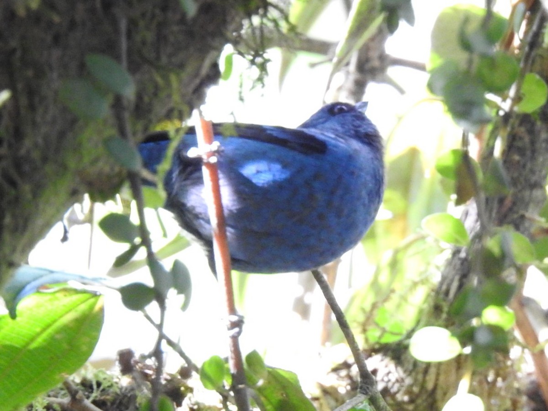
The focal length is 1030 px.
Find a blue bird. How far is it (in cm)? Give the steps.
Position in the image: (282, 188)
Endpoints: (167, 199), (382, 178)
Apparent span = √((382 - 167)² + (199 - 178)²) = 216 px
Physical span ≈ 9.2 cm
Depth = focal length × physical span / apparent span = 1030 × 9.2 / 216 = 43.9 cm
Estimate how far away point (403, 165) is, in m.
0.577
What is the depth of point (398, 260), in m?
0.544
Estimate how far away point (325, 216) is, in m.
0.427
